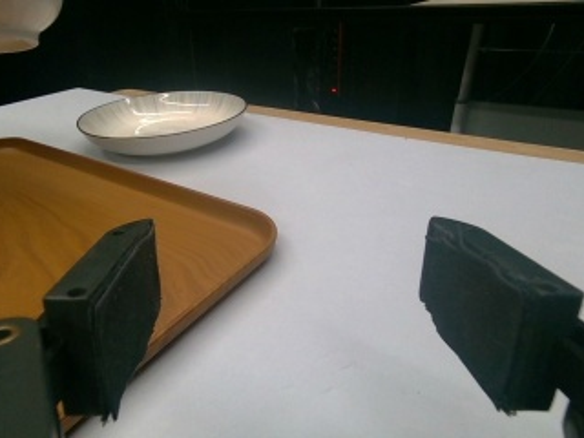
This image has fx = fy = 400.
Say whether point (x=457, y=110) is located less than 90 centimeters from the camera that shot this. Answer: No
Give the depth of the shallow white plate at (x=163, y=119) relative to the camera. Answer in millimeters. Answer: 474 millimeters
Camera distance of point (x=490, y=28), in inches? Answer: 59.5 inches
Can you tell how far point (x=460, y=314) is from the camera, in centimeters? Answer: 8.6 centimeters
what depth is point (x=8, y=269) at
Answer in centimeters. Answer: 22.3 centimeters
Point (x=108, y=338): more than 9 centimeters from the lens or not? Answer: No
